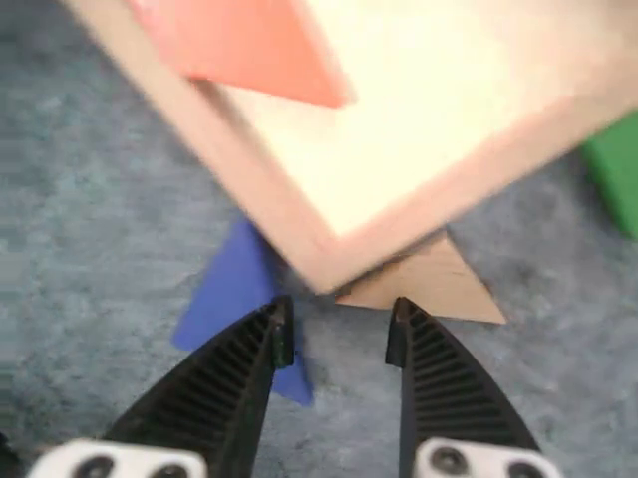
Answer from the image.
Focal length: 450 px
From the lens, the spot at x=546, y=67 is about 100mm away.
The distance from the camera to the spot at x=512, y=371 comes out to 142mm.
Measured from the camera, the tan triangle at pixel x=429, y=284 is 122mm away.
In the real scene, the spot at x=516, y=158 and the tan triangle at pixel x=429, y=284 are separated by 39mm, point to point.
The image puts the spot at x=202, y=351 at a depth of 98mm.
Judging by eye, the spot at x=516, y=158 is 104mm from the camera.
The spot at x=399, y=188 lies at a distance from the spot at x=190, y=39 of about 58mm.
